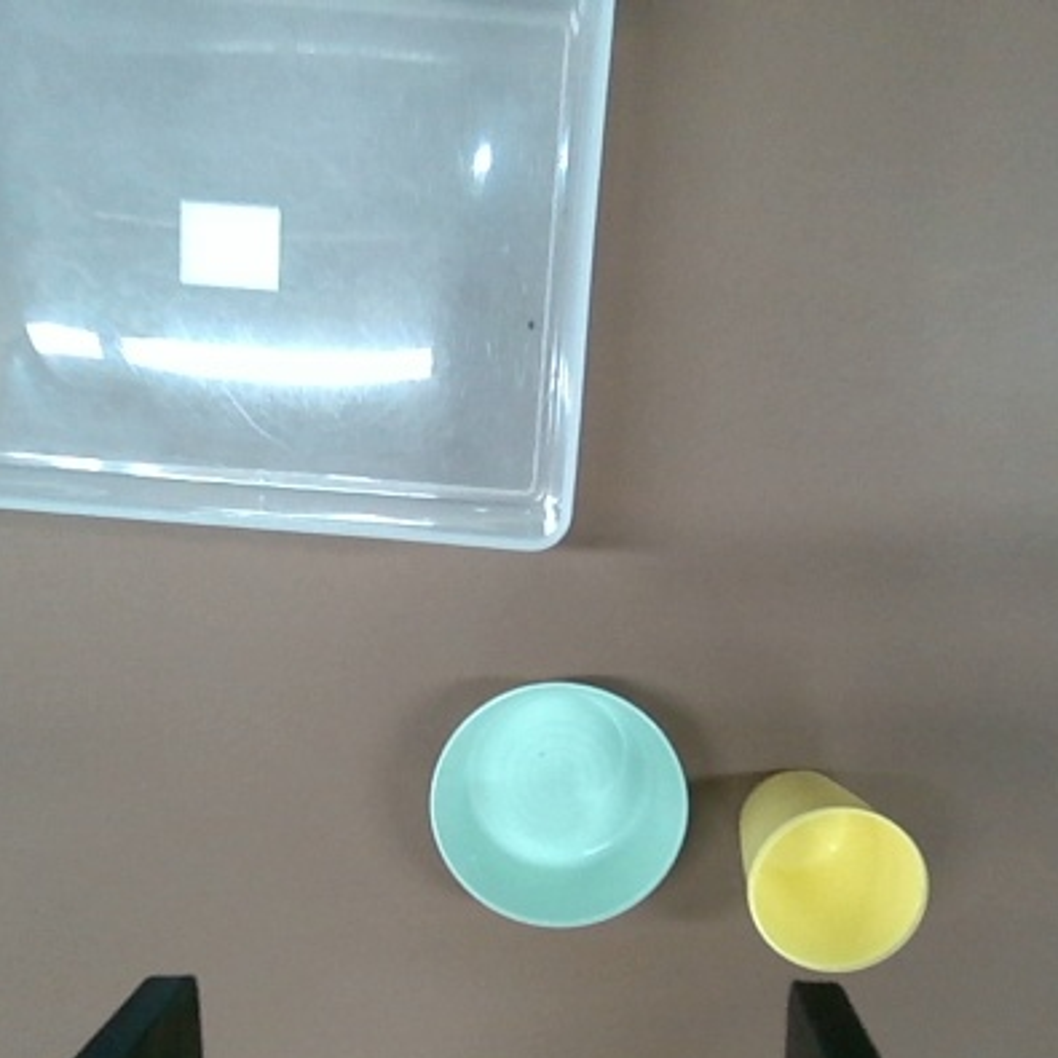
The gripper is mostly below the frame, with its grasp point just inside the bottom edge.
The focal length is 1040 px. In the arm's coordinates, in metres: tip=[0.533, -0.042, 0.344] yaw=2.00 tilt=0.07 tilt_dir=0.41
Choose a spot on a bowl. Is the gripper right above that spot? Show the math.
Bowl: pixel (555, 807)
Spot straight below the gripper: (537, 665)
Gap right in the image ~ 0.007 m
Gap up in the image ~ -0.073 m
Image right, in the arm's axes = (cos(yaw), sin(yaw)) = (cos(2.00), sin(2.00)) = (-0.416, 0.909)
Image up, in the arm's axes = (-sin(yaw), cos(yaw)) = (-0.909, -0.416)
Move = gap right * image right + gap up * image up = 0.007 * (-0.416, 0.909) + (-0.073) * (-0.909, -0.416) = (0.063, 0.037) m
New position = tip + move = (0.533, -0.042) + (0.063, 0.037) = (0.596, -0.005) m
Length of the move = sqrt(0.063**2 + 0.037**2) = 0.073 m
Lined up (within 0.02 m)? 0.073 >= 0.02, so no
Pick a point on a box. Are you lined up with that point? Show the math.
Box: pixel (577, 298)
Spot straight below the gripper: (537, 665)
Gap right in the image ~ 0.021 m
Gap up in the image ~ 0.158 m
Image right, in the arm's axes = (cos(yaw), sin(yaw)) = (cos(2.00), sin(2.00)) = (-0.416, 0.909)
Image up, in the arm's axes = (-sin(yaw), cos(yaw)) = (-0.909, -0.416)
Move = gap right * image right + gap up * image up = 0.021 * (-0.416, 0.909) + 0.158 * (-0.909, -0.416) = (-0.152, -0.047) m
New position = tip + move = (0.533, -0.042) + (-0.152, -0.047) = (0.381, -0.089) m
Length of the move = sqrt((-0.152)**2 + (-0.047)**2) = 0.159 m
Lined up (within 0.02 m)? 0.159 >= 0.02, so no
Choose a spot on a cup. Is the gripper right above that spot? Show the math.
Cup: pixel (837, 874)
Spot straight below the gripper: (537, 665)
Gap right in the image ~ 0.139 m
Gap up in the image ~ -0.095 m
Image right, in the arm's axes = (cos(yaw), sin(yaw)) = (cos(2.00), sin(2.00)) = (-0.416, 0.909)
Image up, in the arm's axes = (-sin(yaw), cos(yaw)) = (-0.909, -0.416)
Move = gap right * image right + gap up * image up = 0.139 * (-0.416, 0.909) + (-0.095) * (-0.909, -0.416) = (0.029, 0.166) m
New position = tip + move = (0.533, -0.042) + (0.029, 0.166) = (0.562, 0.124) m
Length of the move = sqrt(0.029**2 + 0.166**2) = 0.169 m
Lined up (within 0.02 m)? 0.169 >= 0.02, so no
